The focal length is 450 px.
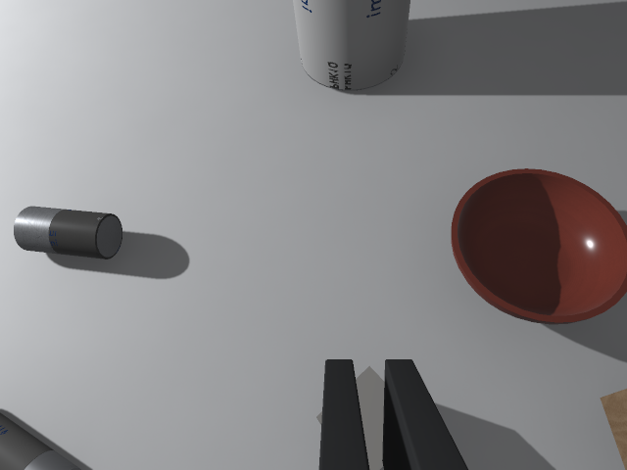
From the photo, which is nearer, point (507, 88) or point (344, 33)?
point (344, 33)

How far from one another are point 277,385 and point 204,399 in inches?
1.44

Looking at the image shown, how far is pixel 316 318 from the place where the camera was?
0.235 metres

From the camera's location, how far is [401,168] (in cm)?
27.6

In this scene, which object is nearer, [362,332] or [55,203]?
[362,332]

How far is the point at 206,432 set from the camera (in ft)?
0.697

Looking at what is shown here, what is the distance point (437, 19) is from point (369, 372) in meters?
0.275

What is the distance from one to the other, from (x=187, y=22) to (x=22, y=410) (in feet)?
0.974

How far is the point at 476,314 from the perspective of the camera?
0.750 ft

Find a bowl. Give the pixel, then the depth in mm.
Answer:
(541, 246), 239 mm

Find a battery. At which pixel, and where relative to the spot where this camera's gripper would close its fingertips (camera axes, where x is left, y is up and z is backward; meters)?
(27, 450), offset (0.137, -0.058, -0.104)

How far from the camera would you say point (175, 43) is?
0.351m

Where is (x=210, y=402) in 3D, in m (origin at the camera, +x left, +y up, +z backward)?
(0.050, -0.082, -0.219)

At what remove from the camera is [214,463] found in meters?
0.206

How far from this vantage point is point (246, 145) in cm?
29.5

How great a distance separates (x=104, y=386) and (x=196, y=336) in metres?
0.051

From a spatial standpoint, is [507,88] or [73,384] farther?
[507,88]

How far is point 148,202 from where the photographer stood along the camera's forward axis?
28.0 cm

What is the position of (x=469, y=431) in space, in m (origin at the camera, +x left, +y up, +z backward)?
(-0.071, -0.089, -0.203)
